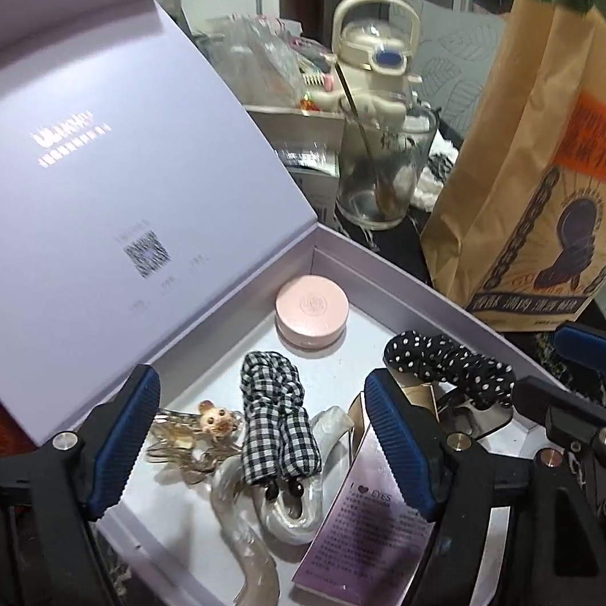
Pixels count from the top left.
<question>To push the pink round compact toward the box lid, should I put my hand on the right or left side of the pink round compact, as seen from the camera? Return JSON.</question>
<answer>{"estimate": "right"}</answer>
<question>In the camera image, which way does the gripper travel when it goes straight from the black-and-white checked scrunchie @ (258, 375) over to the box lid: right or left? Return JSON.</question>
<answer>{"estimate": "left"}</answer>
